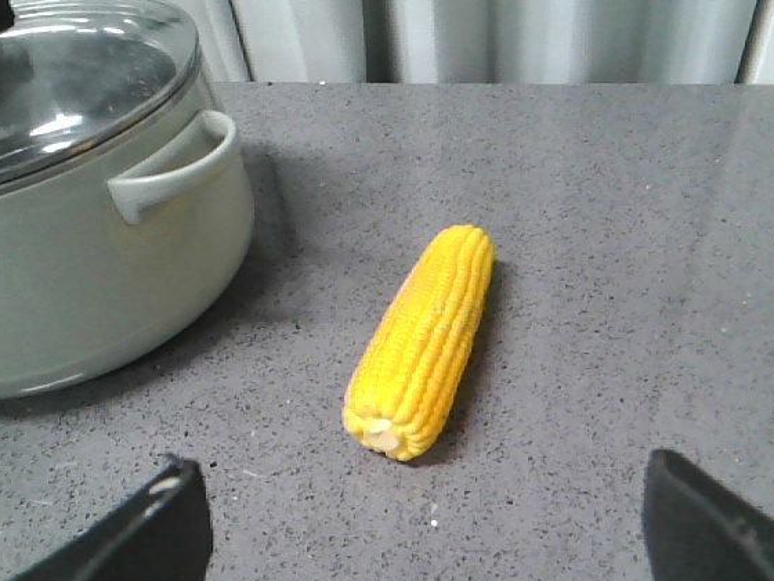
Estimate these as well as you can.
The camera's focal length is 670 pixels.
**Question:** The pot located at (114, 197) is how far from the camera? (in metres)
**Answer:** 0.302 m

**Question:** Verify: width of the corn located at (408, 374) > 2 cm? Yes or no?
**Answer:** Yes

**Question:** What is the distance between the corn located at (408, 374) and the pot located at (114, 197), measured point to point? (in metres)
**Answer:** 0.153 m

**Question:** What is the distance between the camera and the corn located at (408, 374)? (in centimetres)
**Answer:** 31.5 cm

